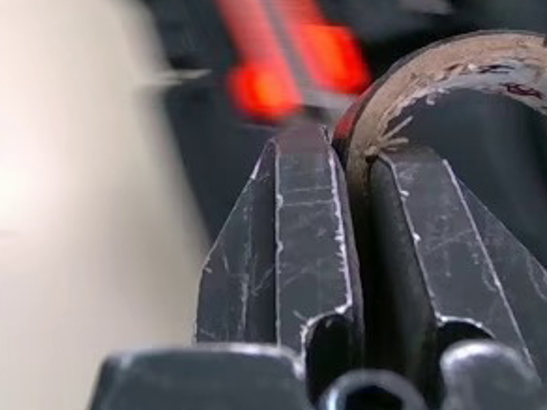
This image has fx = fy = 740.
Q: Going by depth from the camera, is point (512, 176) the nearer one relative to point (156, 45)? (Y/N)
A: Y
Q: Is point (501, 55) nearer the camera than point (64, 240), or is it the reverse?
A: point (501, 55)
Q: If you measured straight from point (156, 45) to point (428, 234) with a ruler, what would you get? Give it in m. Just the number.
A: 0.143
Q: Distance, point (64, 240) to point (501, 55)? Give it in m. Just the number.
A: 0.146
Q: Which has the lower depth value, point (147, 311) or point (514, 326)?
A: point (514, 326)
